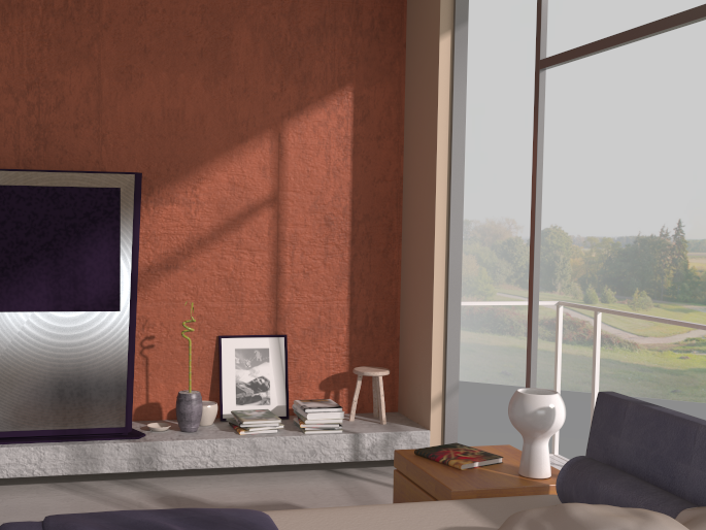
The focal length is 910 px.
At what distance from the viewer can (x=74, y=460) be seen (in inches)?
203

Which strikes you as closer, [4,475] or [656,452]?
[656,452]

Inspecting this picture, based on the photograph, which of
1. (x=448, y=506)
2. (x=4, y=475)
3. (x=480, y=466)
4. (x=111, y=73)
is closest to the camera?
(x=448, y=506)

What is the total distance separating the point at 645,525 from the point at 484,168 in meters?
20.8

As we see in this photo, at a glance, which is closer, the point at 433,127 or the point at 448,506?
the point at 448,506

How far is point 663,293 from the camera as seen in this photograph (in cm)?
2143

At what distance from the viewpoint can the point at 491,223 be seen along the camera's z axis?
22.8 meters

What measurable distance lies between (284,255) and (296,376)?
823 millimetres

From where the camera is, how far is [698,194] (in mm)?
21089

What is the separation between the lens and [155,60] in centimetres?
575

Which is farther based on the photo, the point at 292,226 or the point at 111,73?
the point at 292,226

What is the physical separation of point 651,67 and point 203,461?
732 inches

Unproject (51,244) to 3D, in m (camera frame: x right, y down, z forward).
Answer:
(-1.76, -0.12, 5.21)

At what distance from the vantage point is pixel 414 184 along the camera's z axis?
6088 mm

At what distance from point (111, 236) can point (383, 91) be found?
2.12 meters

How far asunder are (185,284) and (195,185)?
0.65m

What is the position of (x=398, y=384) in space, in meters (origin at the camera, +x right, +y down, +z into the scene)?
(0.31, 0.82, 6.35)

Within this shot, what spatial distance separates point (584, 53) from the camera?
4.41 meters

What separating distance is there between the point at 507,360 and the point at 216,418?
57.5 feet

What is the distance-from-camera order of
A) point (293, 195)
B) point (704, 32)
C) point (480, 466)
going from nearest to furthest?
point (480, 466), point (293, 195), point (704, 32)

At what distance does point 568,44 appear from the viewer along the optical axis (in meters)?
22.0

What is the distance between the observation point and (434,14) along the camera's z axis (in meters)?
5.79

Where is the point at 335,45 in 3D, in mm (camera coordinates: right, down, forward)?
(-119, -1457, 6104)
